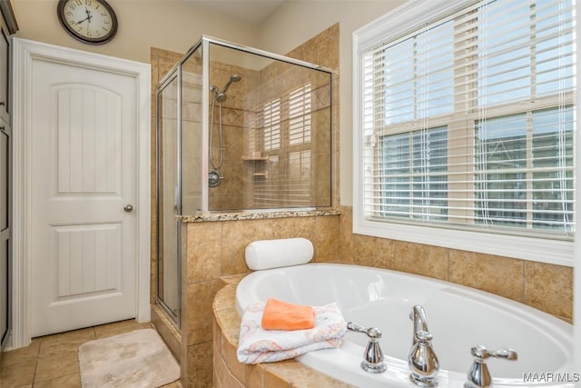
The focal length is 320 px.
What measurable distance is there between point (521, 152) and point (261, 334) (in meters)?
1.35

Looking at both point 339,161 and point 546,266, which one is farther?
point 339,161

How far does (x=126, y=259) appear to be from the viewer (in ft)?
8.74

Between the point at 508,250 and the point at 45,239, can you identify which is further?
the point at 45,239

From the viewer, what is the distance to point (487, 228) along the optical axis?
5.09 feet

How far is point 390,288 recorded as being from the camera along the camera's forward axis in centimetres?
172

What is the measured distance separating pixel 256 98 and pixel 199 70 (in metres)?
0.39

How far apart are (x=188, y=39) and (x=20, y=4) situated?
3.82 feet

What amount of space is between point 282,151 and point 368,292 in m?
1.05

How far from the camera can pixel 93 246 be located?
2551 millimetres

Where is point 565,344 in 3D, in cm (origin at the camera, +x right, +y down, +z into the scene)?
(87, 48, 102)

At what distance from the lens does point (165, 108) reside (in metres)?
2.50

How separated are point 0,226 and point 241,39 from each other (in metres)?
2.51

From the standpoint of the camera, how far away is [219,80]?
193cm

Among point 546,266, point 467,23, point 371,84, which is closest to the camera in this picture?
point 546,266

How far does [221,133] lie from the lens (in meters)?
1.94

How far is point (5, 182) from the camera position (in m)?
2.13

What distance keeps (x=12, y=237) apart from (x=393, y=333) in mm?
2513

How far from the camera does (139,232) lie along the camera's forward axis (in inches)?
104

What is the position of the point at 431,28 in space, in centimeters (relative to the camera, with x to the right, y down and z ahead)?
(78, -91, 178)

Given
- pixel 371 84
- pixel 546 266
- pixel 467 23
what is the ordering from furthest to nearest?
1. pixel 371 84
2. pixel 467 23
3. pixel 546 266

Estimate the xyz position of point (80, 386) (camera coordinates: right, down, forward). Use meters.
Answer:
(-1.15, 1.05, 1.76)

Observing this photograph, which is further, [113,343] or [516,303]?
[113,343]
